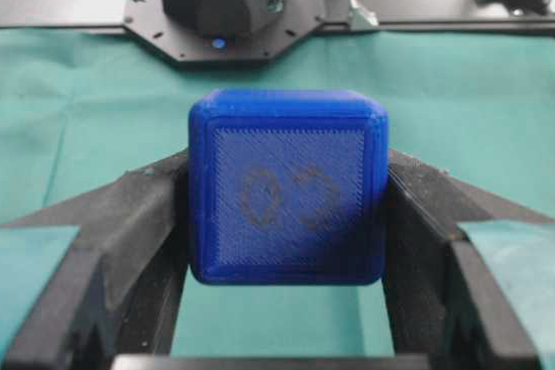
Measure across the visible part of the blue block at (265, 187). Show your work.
True size ≈ 4.2 cm
Edge pixels: (190, 187), (384, 187)
Apparent size = 384 - 190 = 194 px
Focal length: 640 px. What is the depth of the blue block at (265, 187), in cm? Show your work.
Distance = focal length × true size / apparent size = 640 × 4.2 / 194 = 13.9 cm
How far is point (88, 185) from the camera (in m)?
0.51
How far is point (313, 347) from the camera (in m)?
0.42
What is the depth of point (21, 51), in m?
0.60
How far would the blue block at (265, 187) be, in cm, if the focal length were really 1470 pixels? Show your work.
Distance = focal length × true size / apparent size = 1470 × 4.2 / 194 = 31.8 cm
